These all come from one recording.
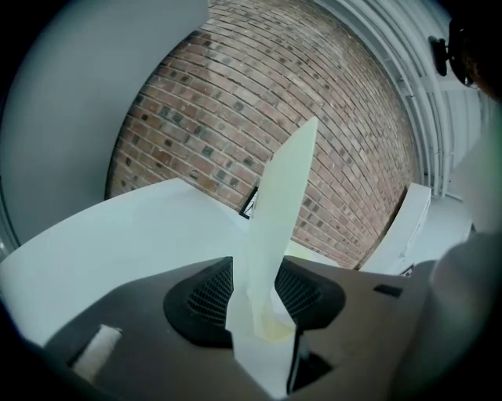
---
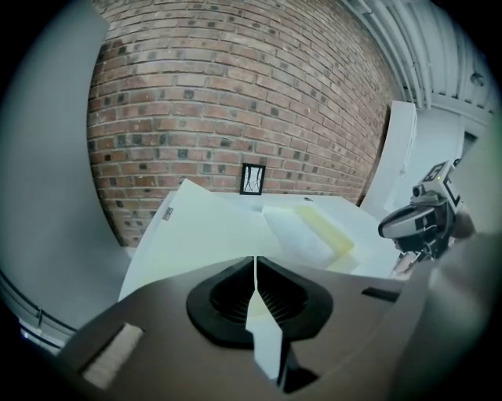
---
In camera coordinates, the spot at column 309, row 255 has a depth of 29.8 cm.
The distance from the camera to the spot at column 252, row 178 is 56.5 cm.
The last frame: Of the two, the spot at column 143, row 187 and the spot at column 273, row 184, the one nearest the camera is the spot at column 143, row 187.
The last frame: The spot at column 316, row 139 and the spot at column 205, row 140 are 59.3 cm apart.
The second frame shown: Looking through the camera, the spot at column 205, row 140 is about 44.0 cm away.
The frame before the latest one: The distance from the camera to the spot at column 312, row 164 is 55.4 cm.
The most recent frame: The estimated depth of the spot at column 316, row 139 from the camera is 60.0 cm.
